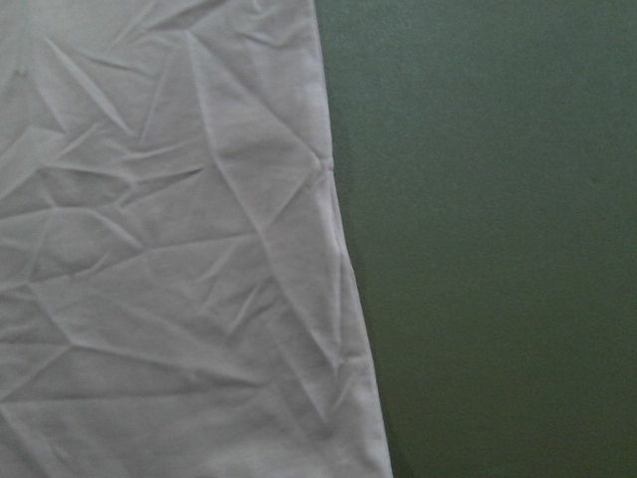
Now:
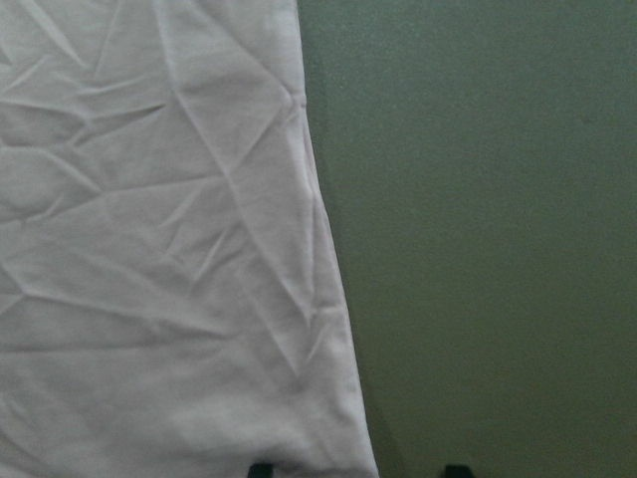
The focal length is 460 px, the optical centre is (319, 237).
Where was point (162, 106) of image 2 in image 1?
[201, 169]
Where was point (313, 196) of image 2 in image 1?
[340, 252]
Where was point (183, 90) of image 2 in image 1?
[221, 155]
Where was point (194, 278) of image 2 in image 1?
[229, 329]
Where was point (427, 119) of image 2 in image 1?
[445, 180]
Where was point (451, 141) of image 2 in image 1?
[468, 200]
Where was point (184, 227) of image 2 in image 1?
[220, 281]
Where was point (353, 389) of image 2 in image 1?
[379, 436]
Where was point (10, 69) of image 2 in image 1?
[63, 136]
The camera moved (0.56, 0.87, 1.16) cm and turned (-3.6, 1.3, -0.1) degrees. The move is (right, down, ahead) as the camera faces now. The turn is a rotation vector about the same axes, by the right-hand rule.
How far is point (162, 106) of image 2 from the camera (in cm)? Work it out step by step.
In image 1: (201, 169)
Lens distortion: small
With the camera's turn undone = (201, 169) rotated by (3.6, -1.3, 0.1) degrees = (189, 138)
Parallax in y = 138 - 106 = 32 px
Pixels from centre = 138 - 237 = -99 px
Depth = (focal length * move down - pixels from centre * move ahead) / parallax = (460 * 0.87 - (-99) * 1.16) / 32 = (400.2 - (-114.84)) / 32 = 515.04 / 32 = 16.1 cm
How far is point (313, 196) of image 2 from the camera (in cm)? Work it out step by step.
In image 1: (340, 252)
Lens distortion: small
With the camera's turn undone = (340, 252) rotated by (3.6, -1.3, 0.1) degrees = (330, 223)
Parallax in y = 223 - 196 = 27 px
Pixels from centre = 223 - 237 = -14 px
Depth = (focal length * move down - pixels from centre * move ahead) / parallax = (460 * 0.87 - (-14) * 1.16) / 27 = (400.2 - (-16.24)) / 27 = 416.44 / 27 = 15.4 cm
